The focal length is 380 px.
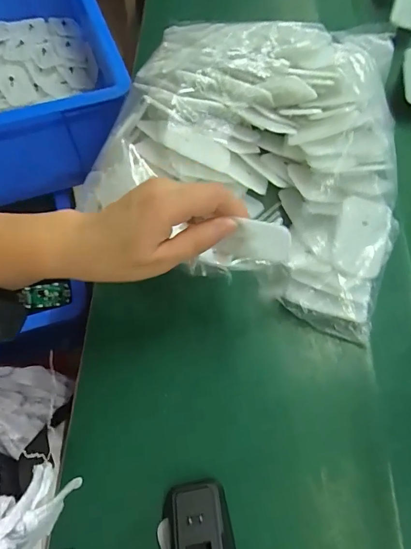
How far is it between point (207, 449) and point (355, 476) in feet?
0.383

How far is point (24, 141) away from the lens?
457mm

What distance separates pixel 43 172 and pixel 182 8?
36.1cm

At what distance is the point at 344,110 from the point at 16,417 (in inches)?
15.92

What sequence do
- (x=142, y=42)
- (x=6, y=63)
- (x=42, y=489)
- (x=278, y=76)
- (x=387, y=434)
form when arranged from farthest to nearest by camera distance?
(x=142, y=42) > (x=6, y=63) > (x=278, y=76) > (x=387, y=434) > (x=42, y=489)

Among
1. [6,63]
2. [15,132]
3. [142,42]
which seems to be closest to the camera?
[15,132]

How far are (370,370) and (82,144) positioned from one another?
1.399 feet

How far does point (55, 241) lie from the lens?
0.249 metres

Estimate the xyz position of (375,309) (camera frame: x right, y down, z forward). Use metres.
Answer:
(0.142, 0.029, 0.314)

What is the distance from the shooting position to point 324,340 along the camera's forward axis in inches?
12.54

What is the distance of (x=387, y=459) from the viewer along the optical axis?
0.953ft

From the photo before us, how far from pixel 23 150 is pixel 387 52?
1.412 feet

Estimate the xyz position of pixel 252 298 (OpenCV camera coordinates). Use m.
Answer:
(0.041, 0.021, 0.325)

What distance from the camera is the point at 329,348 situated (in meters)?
0.317

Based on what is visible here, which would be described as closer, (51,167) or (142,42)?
(51,167)

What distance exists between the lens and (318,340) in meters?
0.319

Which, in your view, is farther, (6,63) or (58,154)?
(6,63)

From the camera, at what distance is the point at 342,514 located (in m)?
0.280

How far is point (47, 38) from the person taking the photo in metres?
0.596

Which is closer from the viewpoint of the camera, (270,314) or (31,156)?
(270,314)

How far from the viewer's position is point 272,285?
0.319 m

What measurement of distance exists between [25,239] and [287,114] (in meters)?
0.269

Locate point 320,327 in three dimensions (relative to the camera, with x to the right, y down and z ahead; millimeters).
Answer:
(97, 45, 320)
